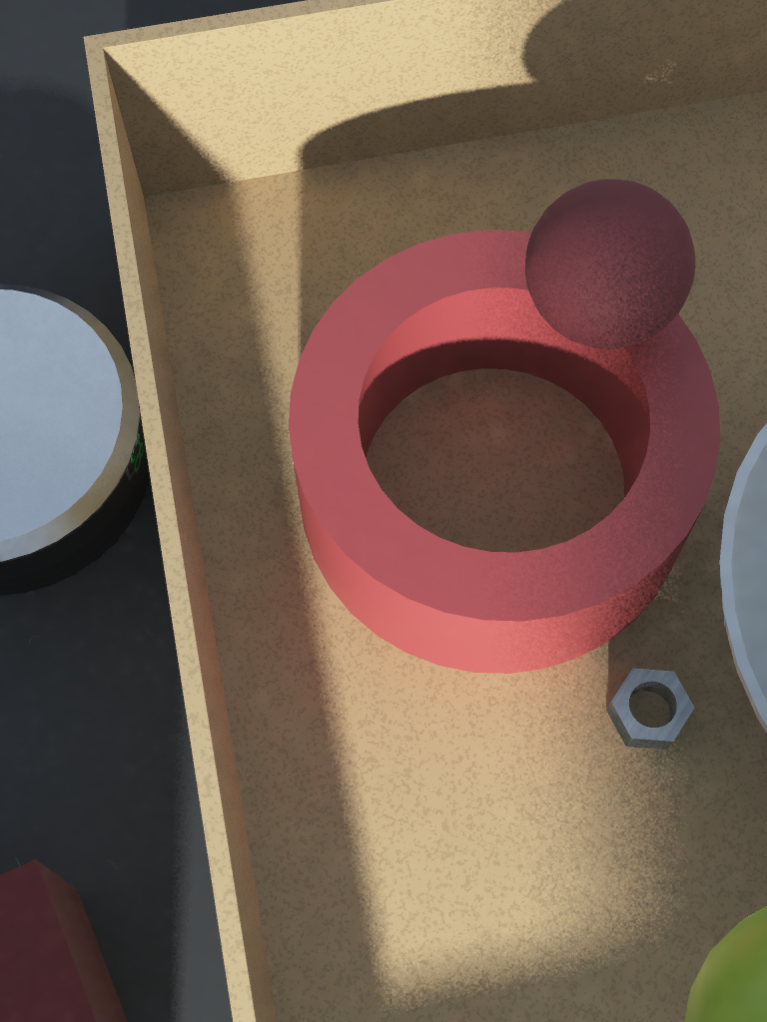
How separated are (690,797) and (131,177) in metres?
0.231

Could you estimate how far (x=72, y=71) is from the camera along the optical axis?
1.645ft

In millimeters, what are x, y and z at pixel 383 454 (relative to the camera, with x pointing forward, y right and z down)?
(447, 0, -16)

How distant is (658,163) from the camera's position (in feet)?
1.584

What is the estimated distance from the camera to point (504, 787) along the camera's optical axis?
411 mm

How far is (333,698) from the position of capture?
0.420 metres

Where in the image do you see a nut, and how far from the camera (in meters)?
(660,687), 0.413 meters

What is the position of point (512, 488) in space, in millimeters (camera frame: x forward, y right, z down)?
(442, 37, -6)

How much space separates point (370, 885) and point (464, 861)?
0.084ft

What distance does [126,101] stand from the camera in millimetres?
435

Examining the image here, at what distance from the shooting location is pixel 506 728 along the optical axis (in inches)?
16.40

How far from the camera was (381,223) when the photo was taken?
1.560 ft

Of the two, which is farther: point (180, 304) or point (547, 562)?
point (180, 304)

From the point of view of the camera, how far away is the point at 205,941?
0.399m

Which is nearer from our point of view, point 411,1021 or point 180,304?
point 411,1021

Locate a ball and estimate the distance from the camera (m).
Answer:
(610,263), 0.369 m

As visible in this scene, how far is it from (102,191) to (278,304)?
7.1 centimetres

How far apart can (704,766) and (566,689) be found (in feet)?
0.138
